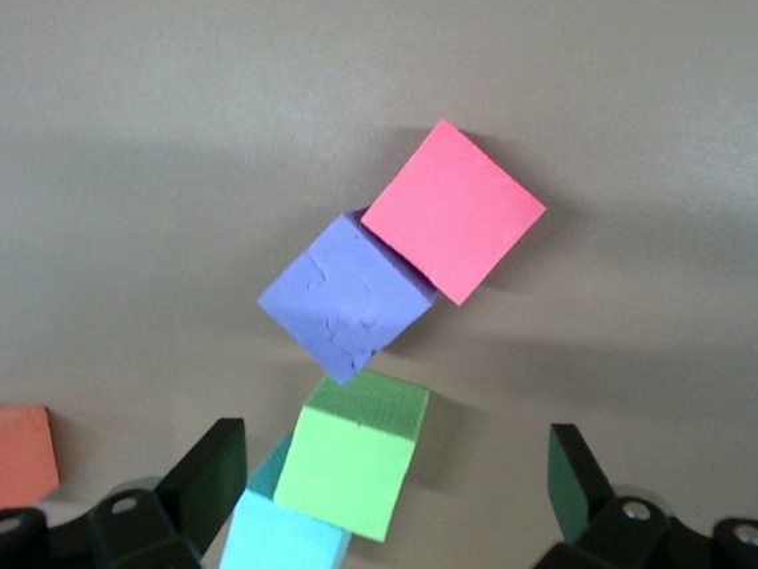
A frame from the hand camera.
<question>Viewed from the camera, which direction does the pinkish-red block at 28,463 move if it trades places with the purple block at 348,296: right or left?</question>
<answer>Right.</answer>
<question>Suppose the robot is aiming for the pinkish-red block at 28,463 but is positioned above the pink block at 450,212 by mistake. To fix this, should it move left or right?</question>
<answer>Left.</answer>
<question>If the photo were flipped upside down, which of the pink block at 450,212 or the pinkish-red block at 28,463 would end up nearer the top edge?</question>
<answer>The pinkish-red block.</answer>
